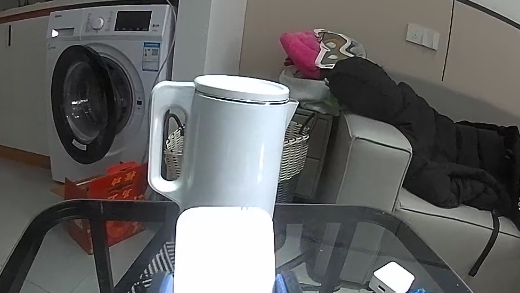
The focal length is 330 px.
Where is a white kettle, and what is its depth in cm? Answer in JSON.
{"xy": [237, 118], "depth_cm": 39.4}
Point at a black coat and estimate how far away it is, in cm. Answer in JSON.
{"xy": [471, 164], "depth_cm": 93.3}
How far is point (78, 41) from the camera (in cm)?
111.8
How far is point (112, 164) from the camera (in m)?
1.307
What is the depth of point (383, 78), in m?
0.992
